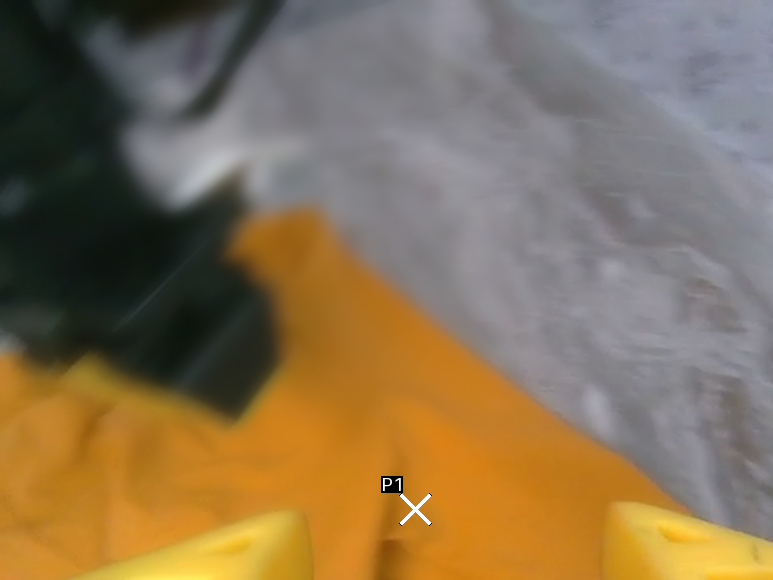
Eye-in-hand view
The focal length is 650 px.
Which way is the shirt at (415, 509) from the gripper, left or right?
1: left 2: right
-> 1
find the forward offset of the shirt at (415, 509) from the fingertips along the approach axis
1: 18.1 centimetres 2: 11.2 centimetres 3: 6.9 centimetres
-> 1
